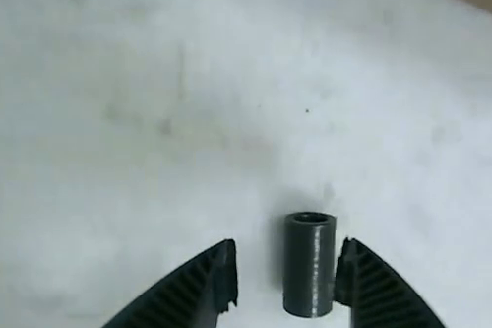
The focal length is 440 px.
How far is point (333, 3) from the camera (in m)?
0.155
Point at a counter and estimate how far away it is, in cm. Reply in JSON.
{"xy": [139, 110], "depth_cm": 15.9}
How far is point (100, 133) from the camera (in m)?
0.160
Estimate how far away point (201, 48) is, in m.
0.156
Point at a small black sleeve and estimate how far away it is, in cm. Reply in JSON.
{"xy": [309, 266], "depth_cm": 15.0}
